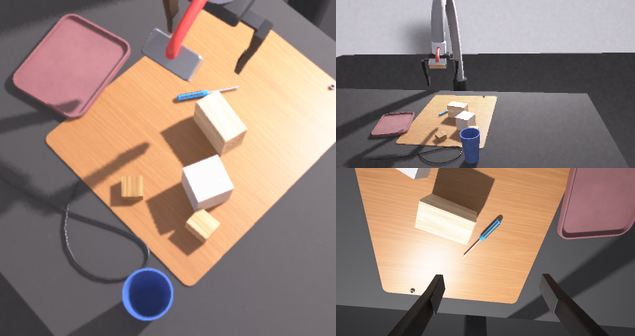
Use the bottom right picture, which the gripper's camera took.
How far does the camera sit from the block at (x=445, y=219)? 0.205 metres from the camera.
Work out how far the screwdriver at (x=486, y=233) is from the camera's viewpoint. 0.274 metres.
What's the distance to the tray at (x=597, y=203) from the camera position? Estimated at 0.264 metres.
